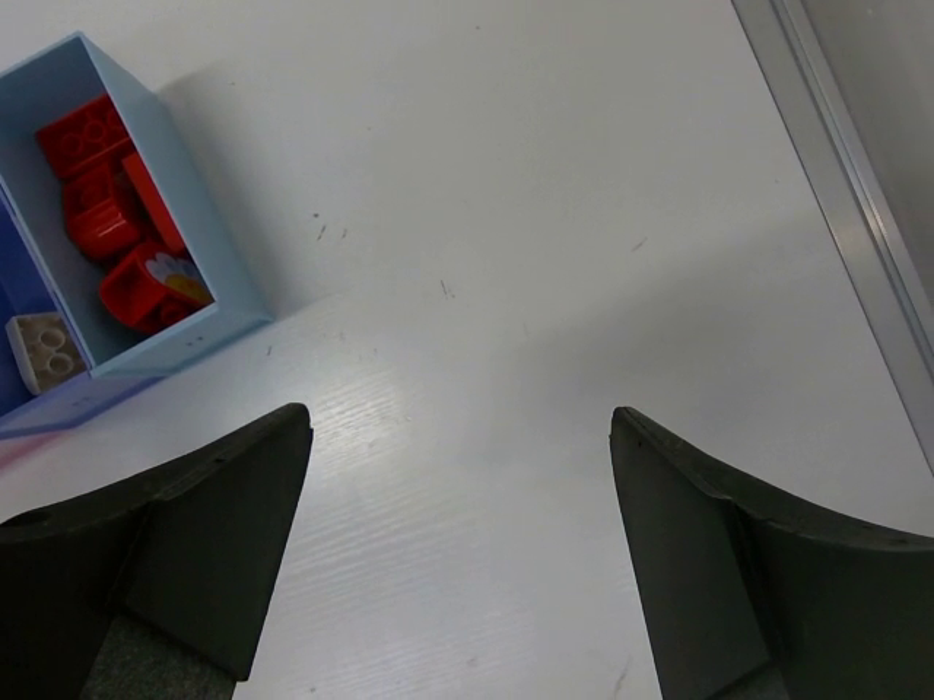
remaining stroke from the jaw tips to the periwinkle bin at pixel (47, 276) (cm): 13.3
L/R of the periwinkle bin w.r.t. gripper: left
